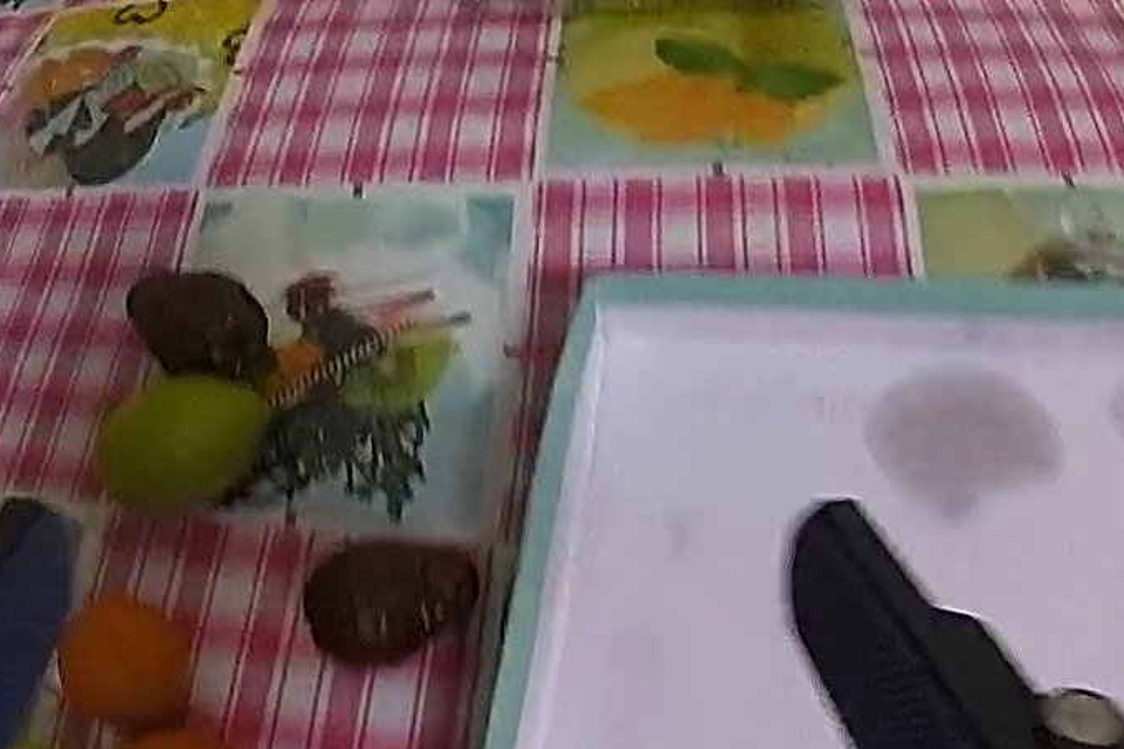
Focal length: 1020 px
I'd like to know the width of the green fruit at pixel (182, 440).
4.8 cm
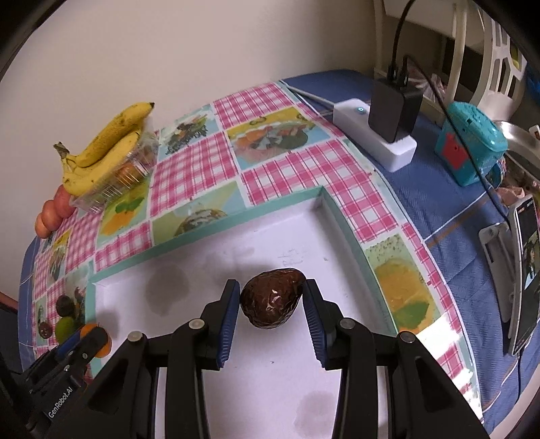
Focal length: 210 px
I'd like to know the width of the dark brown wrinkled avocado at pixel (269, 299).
3.2 cm
